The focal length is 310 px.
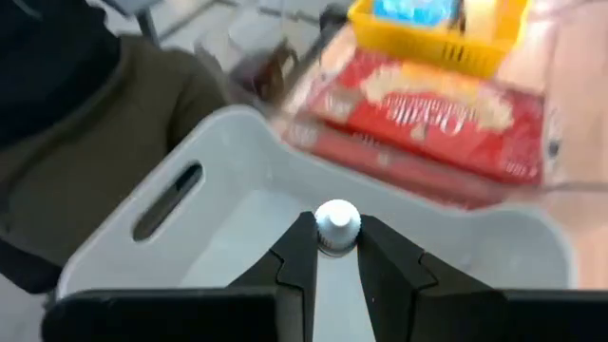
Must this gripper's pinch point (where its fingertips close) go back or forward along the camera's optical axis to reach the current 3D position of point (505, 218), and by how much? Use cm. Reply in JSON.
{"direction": "forward", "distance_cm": 3.3}

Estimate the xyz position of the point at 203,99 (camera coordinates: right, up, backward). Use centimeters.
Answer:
(-19.8, 14.1, -59.4)

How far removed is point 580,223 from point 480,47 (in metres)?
0.15

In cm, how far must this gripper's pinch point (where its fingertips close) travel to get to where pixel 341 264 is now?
11.0

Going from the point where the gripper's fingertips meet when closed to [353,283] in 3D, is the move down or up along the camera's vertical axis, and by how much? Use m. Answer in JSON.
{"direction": "down", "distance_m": 0.054}

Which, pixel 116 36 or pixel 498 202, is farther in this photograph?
pixel 116 36

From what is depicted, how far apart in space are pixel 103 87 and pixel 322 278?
51.1 cm

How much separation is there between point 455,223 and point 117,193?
50.2 cm

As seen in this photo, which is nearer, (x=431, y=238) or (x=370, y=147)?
(x=431, y=238)

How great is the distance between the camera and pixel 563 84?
0.29m

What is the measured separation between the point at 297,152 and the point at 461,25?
0.663 ft

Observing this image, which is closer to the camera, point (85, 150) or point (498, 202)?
point (498, 202)

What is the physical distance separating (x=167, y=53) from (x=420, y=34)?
1.754 ft

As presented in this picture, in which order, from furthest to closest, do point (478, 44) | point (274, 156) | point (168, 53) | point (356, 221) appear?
1. point (168, 53)
2. point (478, 44)
3. point (274, 156)
4. point (356, 221)

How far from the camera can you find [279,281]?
6.0 cm

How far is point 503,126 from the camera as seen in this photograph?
21.4 cm

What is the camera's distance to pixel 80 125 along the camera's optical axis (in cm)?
48.2

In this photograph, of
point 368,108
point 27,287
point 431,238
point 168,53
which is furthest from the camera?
point 168,53

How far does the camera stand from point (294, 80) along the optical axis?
0.32 m

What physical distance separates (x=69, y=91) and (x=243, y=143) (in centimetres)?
43.6

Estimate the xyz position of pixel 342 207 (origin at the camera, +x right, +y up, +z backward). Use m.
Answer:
(0.011, -0.011, -0.094)

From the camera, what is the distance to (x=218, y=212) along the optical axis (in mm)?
218

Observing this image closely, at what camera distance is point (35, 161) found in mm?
452

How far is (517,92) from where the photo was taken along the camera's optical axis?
0.780 ft

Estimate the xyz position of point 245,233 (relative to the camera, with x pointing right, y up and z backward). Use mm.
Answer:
(-44, -45, -227)

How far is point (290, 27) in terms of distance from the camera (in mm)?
301

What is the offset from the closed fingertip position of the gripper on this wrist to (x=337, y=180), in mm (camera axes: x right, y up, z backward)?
(9, 14, -81)
